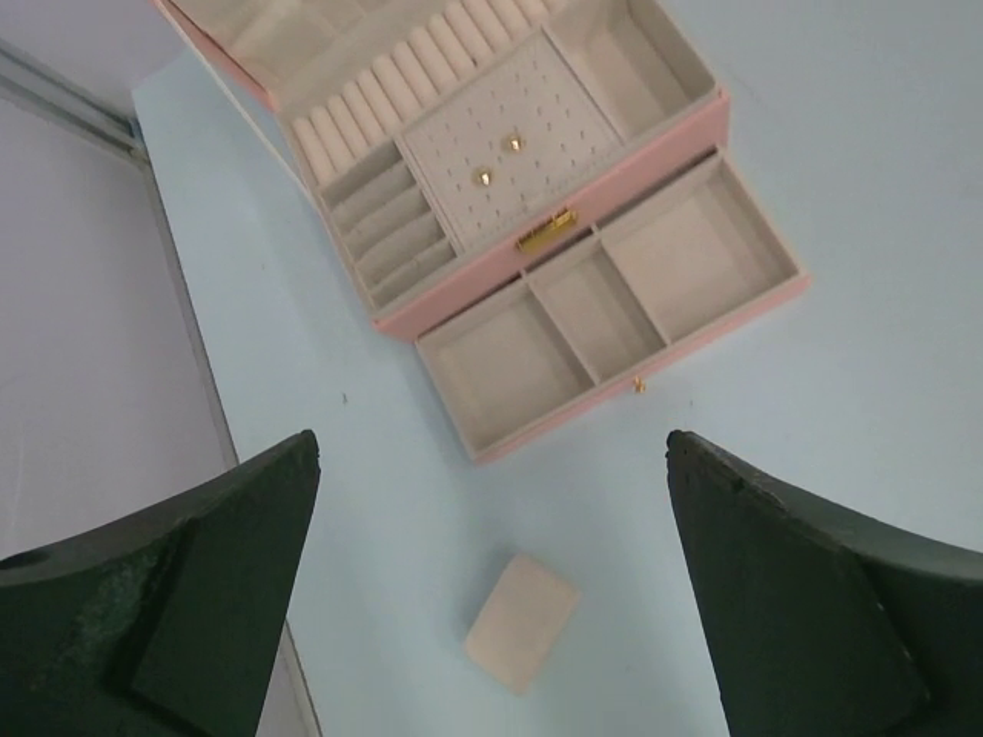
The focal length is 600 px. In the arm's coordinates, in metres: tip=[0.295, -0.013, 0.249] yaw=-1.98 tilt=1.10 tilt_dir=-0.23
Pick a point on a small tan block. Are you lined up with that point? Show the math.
Small tan block: at (530, 605)
Where the gripper would land if it went straight down: (626, 467)
Gap right in the image ≈ -0.057 m
Gap up in the image ≈ -0.080 m
Image right, in the arm's axes = (cos(yaw), sin(yaw)) = (cos(-1.98), sin(-1.98)) = (-0.398, -0.917)
Image up, in the arm's axes = (-sin(yaw), cos(yaw)) = (0.917, -0.398)
Move = gap right × image right + gap up × image up = -0.057 × (-0.398, -0.917) + (-0.080) × (0.917, -0.398) = (-0.051, 0.084) m
New position = tip + move = (0.295, -0.013) + (-0.051, 0.084) = (0.244, 0.071) m
Length of the move = √((-0.051)² + 0.084²) = 0.098 m
Lined up (within 0.02 m)? 0.098 ≥ 0.02, so no
